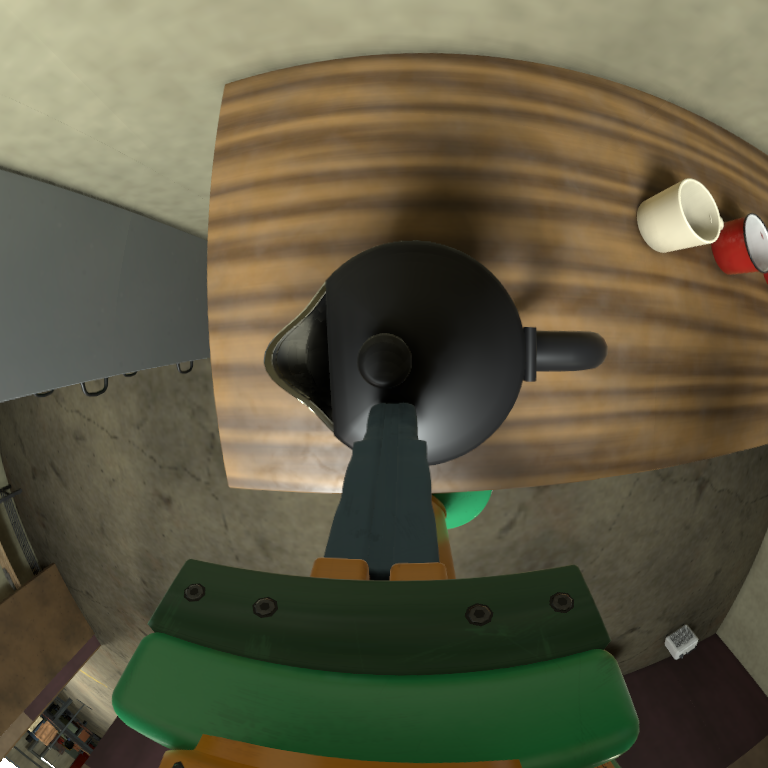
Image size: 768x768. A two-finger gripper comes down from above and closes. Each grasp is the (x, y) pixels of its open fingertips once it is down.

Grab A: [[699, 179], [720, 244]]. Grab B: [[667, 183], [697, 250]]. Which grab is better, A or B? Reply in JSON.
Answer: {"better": "B", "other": "misses"}

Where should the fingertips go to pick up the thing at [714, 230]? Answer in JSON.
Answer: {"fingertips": [[670, 182], [698, 250]]}

